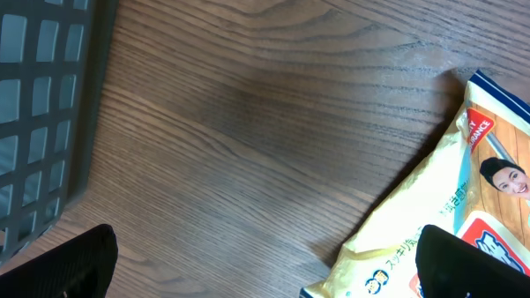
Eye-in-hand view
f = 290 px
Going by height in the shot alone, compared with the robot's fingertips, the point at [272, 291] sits lower.
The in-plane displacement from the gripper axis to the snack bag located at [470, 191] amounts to 13 centimetres to the right and 4 centimetres down.
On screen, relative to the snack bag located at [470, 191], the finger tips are lower.
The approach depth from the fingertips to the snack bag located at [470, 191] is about 8 centimetres.
